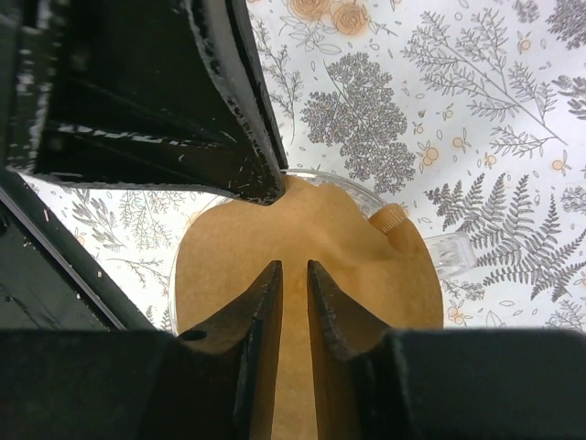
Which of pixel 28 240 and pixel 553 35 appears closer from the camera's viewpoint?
pixel 553 35

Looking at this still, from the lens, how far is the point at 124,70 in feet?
0.254

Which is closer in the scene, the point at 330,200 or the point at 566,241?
the point at 330,200

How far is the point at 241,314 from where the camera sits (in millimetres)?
88

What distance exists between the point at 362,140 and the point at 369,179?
36 millimetres

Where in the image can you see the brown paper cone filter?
[366, 267]

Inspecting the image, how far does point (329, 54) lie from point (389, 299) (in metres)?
0.259

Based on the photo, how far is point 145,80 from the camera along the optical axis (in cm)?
8.0

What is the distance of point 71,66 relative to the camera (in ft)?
0.243

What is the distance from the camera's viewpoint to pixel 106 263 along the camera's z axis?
37.6 centimetres

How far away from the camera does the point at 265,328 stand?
3.23 inches

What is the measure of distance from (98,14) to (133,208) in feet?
1.072

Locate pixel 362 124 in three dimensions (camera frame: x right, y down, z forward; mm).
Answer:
(60, -91, 329)

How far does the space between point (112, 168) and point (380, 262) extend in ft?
0.330

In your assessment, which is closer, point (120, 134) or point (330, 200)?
point (120, 134)

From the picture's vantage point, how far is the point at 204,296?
147 mm

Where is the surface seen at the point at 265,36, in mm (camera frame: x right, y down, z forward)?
(-29, -173, 329)

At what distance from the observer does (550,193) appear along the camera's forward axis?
31.7 centimetres
